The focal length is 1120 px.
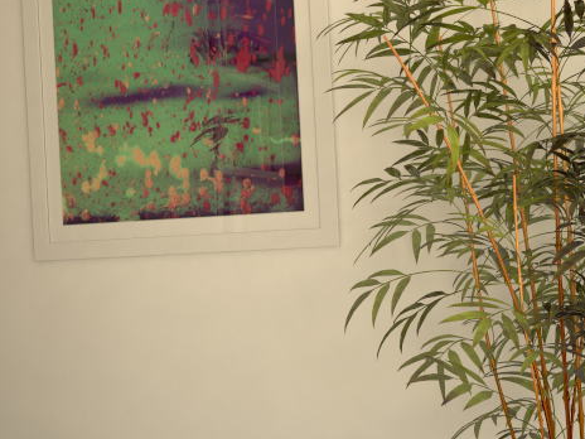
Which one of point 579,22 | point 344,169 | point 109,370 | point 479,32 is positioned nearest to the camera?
point 579,22

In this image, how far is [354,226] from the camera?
2.66 metres

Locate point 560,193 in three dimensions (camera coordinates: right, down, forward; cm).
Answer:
(46, -4, 189)

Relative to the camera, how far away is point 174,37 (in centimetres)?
281

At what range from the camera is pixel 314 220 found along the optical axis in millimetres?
2683

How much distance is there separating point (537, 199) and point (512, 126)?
172 millimetres

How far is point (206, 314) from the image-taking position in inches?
110

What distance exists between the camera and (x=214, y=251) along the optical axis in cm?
277

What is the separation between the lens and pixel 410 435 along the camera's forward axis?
261 cm

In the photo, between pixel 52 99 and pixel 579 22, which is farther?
pixel 52 99

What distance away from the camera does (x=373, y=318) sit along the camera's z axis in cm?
215

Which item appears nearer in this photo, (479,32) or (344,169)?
(479,32)

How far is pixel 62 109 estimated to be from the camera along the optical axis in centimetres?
291

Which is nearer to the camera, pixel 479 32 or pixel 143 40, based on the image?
pixel 479 32

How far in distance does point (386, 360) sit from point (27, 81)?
3.85 ft

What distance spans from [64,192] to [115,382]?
1.65 ft

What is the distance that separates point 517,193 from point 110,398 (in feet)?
4.09

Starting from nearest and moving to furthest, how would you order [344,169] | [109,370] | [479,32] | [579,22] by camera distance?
[579,22] → [479,32] → [344,169] → [109,370]

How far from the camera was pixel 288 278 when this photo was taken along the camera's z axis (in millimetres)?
2719

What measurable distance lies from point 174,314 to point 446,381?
27.9 inches

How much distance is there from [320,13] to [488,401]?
3.27 ft

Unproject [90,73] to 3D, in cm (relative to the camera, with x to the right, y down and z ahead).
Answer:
(-51, -37, 289)

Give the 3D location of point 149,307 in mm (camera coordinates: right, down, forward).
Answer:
(-357, 221, 2842)
